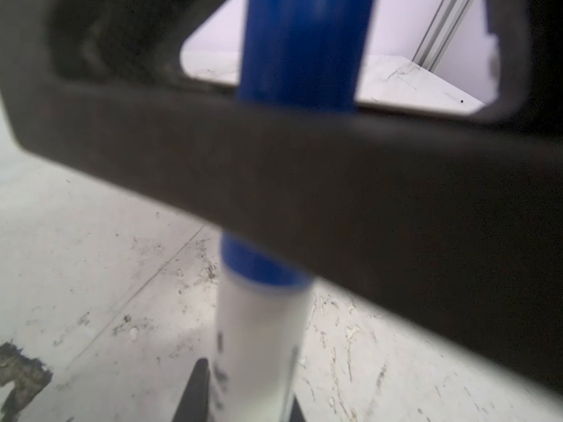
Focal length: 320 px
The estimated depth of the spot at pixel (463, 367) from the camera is 17 cm.
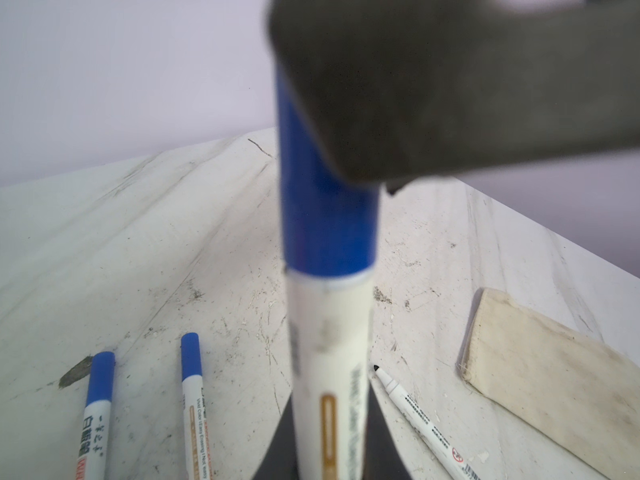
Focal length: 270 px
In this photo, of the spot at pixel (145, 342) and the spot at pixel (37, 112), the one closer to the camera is the spot at pixel (145, 342).
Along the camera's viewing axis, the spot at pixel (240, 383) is 22 cm out.
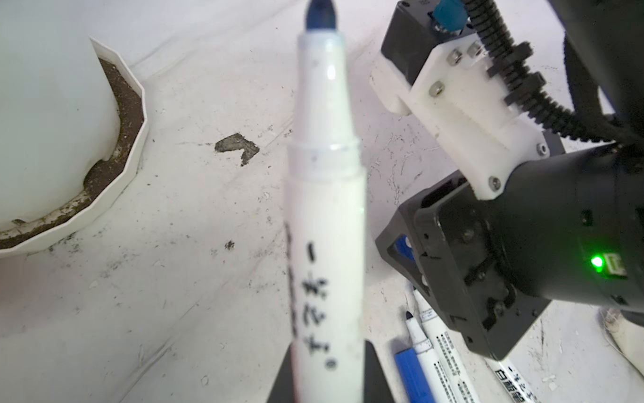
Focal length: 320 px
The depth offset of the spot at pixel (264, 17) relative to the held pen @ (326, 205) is 26 cm.
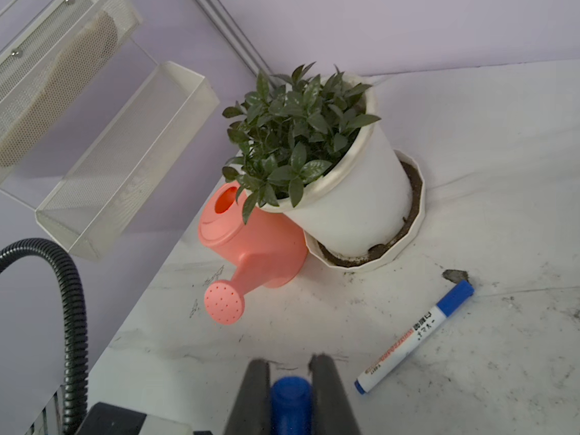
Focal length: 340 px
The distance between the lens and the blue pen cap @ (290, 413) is 8 cm.
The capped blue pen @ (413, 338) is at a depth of 32 cm.
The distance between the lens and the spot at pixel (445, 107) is 45 cm.
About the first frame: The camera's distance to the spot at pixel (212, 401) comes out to 6 cm.
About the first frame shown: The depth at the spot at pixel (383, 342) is 16 cm.
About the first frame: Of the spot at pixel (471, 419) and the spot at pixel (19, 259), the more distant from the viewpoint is the spot at pixel (471, 419).
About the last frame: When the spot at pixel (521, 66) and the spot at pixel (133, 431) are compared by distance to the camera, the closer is the spot at pixel (133, 431).
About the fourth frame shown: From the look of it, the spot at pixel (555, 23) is 35 cm from the camera.
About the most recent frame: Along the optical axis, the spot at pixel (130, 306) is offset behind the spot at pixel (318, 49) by 11 cm.
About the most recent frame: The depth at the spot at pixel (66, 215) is 58 cm.
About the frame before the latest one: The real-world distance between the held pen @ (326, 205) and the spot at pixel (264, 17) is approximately 31 cm.
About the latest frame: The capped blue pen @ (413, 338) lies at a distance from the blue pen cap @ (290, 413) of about 27 cm.
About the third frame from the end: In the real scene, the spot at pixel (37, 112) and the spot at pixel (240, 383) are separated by 36 cm, point to point.
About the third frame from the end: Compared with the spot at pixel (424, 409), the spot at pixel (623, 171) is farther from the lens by 17 cm.
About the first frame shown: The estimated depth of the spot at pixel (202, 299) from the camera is 15 cm.
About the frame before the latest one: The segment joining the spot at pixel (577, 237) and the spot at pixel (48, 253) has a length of 26 cm.
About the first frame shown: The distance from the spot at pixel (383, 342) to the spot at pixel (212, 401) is 13 cm.
